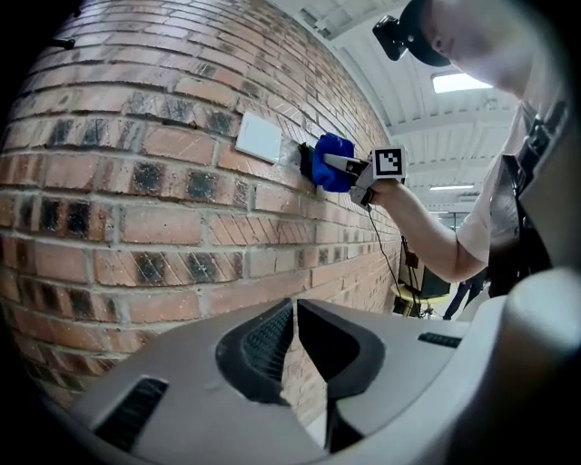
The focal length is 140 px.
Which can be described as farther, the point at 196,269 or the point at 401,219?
the point at 401,219

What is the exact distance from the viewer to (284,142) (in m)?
0.280

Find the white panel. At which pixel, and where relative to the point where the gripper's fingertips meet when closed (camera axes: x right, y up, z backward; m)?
(261, 136), offset (-0.068, 0.239, -0.122)

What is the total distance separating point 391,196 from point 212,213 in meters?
0.357

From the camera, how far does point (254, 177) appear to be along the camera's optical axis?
23.8 centimetres

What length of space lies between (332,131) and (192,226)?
0.522 meters

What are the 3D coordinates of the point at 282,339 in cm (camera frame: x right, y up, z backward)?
(-0.7, -7.8, -8.5)

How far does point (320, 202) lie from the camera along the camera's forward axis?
0.368 metres

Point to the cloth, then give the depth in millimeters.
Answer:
(325, 174), 314 millimeters

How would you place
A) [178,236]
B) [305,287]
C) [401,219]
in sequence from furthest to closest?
[305,287] > [401,219] > [178,236]

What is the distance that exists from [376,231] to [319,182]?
0.603m

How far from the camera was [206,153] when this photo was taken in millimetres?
179

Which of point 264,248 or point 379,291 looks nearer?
point 264,248

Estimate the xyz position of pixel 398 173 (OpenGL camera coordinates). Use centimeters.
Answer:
(20.9, 11.5, -21.7)

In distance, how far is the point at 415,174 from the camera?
2.449 m

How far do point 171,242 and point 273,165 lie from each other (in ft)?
0.749

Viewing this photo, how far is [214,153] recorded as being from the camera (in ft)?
0.615

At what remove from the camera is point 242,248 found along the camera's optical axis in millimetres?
228

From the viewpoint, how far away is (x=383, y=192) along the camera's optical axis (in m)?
0.272
